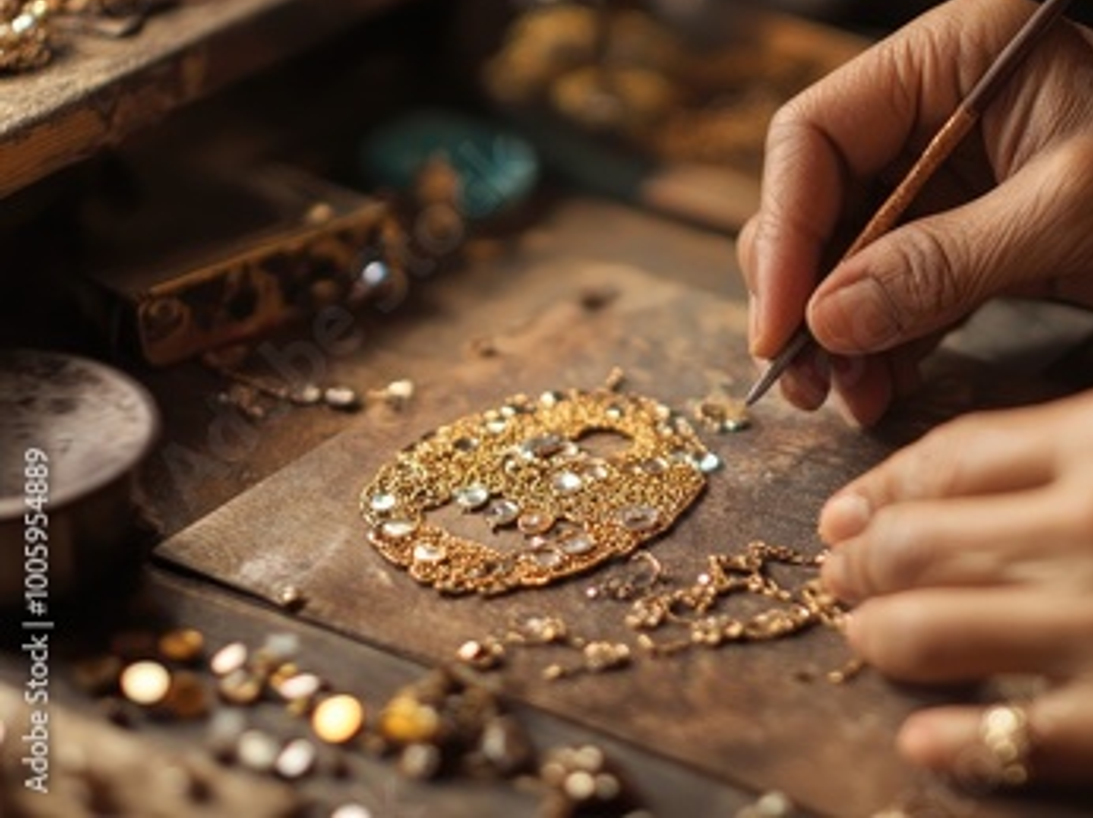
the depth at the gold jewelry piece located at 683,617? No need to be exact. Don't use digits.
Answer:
twenty-eight inches
